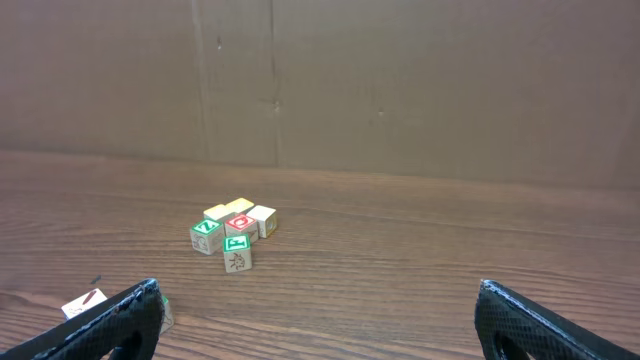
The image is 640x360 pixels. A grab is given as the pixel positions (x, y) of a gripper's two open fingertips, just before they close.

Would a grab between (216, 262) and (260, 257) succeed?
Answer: Yes

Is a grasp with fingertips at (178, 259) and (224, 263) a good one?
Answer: No

